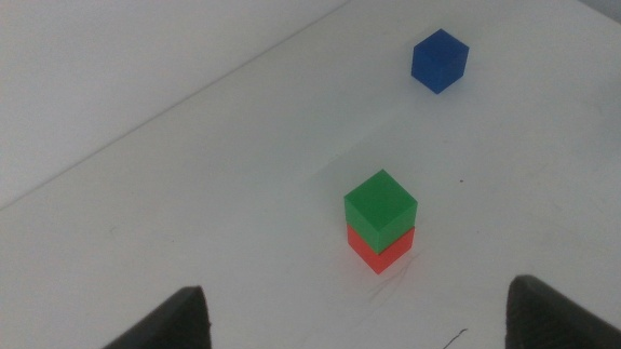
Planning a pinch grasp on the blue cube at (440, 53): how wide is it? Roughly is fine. 0.07 m
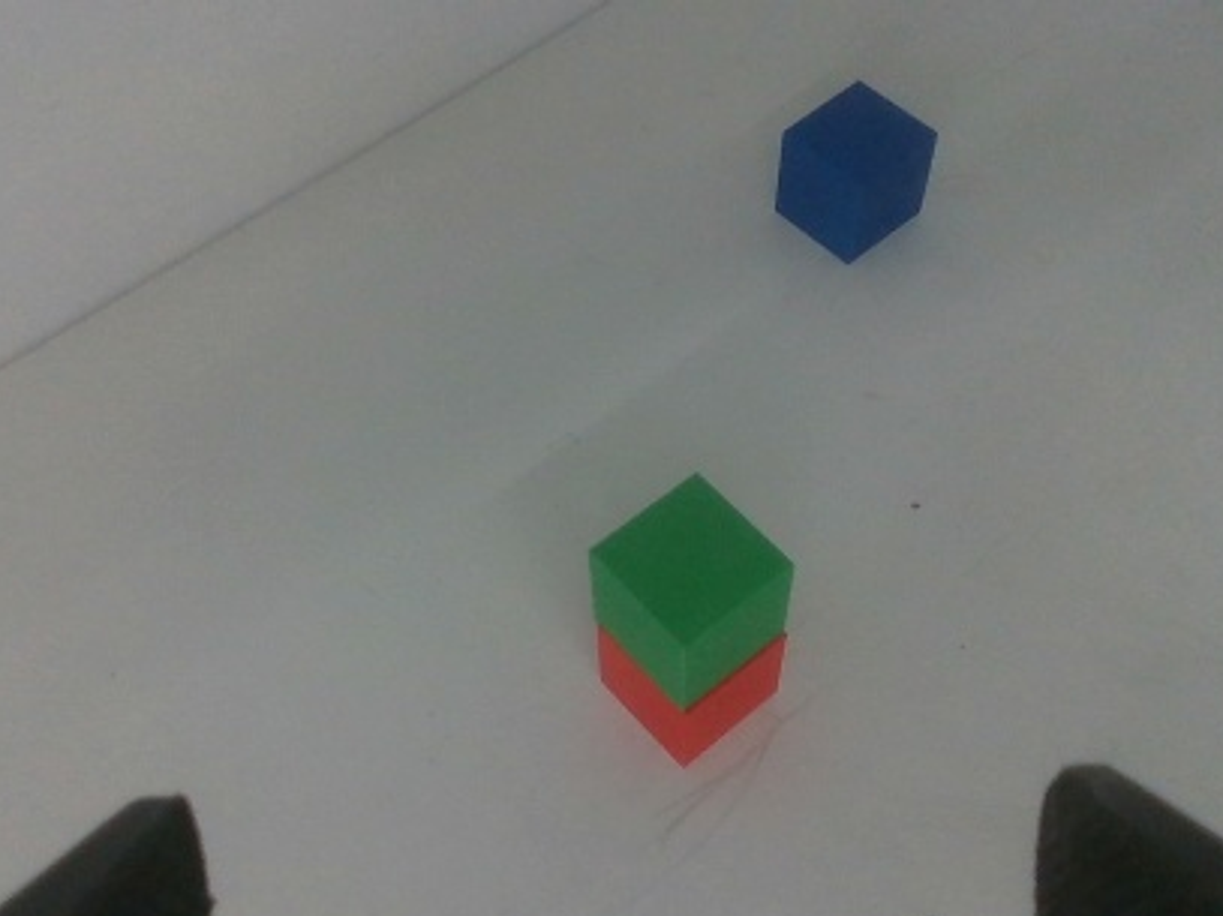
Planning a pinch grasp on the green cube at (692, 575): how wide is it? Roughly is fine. 0.06 m
